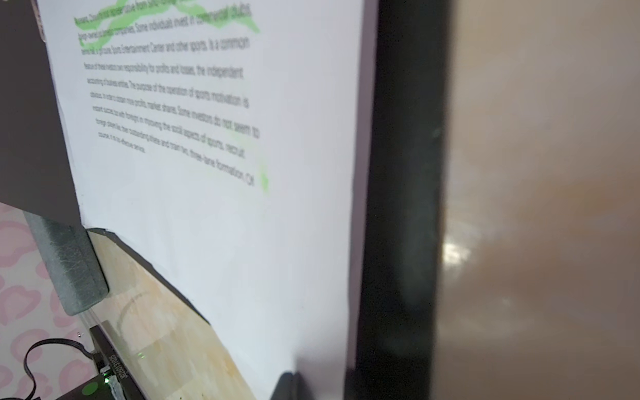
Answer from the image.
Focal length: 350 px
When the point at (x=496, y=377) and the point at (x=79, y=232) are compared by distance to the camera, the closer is the point at (x=496, y=377).
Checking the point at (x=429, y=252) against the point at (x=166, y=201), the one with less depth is the point at (x=429, y=252).
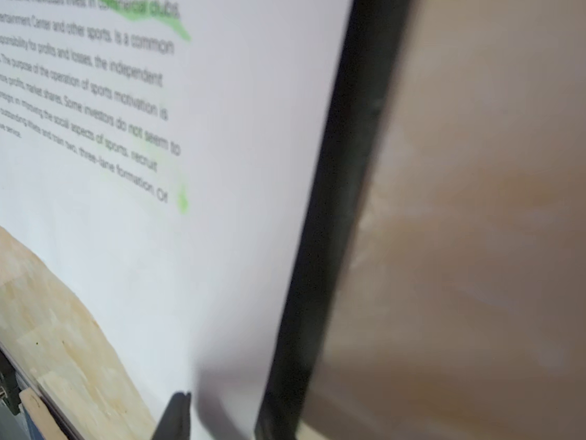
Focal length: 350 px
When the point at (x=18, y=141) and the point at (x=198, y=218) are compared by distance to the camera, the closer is the point at (x=198, y=218).
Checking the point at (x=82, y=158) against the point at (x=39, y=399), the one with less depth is the point at (x=82, y=158).
